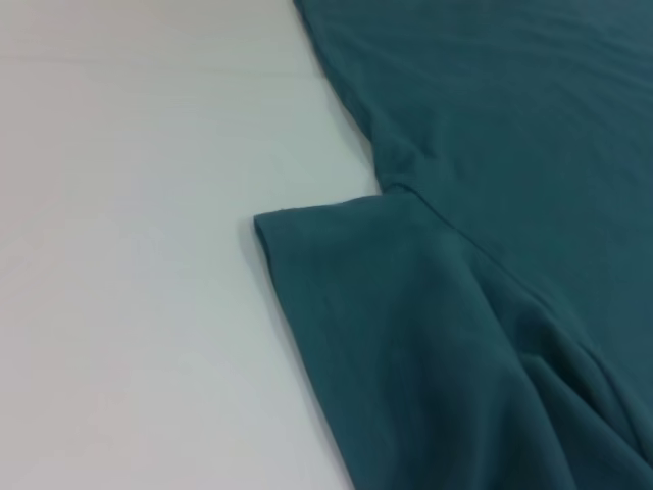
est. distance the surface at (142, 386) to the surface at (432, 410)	10.6 cm.
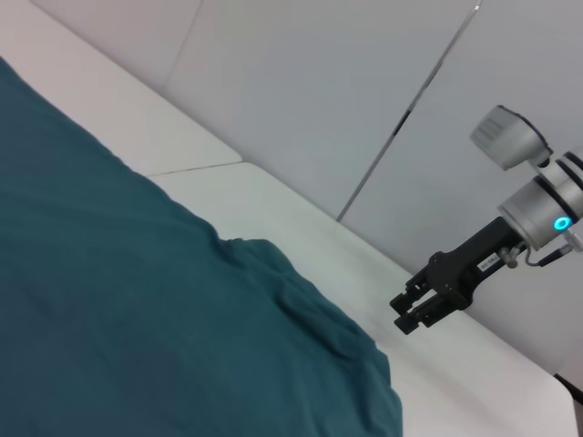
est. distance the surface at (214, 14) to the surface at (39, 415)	72.6 cm.
